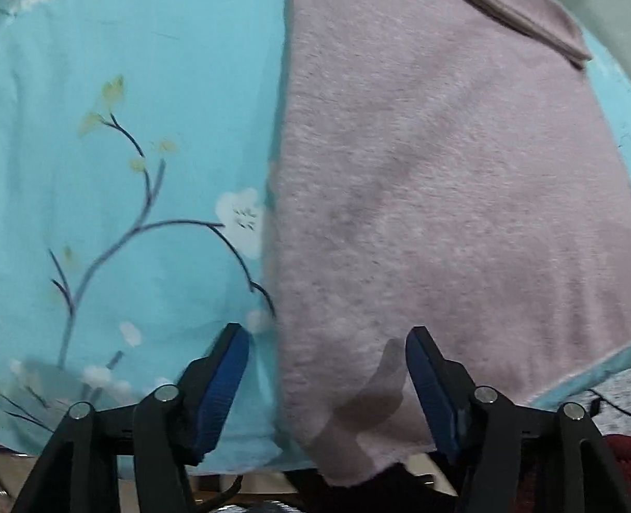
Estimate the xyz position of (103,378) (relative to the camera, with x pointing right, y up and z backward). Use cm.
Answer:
(-8.2, -4.8, -9.6)

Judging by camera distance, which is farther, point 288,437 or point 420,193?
point 420,193

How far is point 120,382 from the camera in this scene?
0.098m

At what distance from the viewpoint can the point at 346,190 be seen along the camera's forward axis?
0.428ft

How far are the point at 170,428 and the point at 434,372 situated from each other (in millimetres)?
73

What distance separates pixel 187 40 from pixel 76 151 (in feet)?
0.258

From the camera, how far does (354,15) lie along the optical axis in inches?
6.17

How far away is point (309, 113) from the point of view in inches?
5.30

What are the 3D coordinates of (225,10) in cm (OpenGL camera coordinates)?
(-5.3, 13.8, -13.5)

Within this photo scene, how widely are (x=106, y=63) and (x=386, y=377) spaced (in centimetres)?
19.5

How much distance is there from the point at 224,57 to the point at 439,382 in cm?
16.4

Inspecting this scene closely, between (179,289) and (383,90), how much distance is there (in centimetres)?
13.6

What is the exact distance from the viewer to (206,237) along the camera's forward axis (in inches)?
4.60

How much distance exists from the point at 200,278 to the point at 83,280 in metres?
0.049

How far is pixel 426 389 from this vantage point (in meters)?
0.087

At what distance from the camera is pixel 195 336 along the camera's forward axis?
0.362ft

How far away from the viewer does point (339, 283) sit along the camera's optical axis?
12.4 cm

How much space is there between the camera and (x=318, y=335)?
11.9cm

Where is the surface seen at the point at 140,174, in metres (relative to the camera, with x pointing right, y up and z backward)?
(-0.071, 0.032, -0.111)

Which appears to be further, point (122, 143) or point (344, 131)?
point (344, 131)
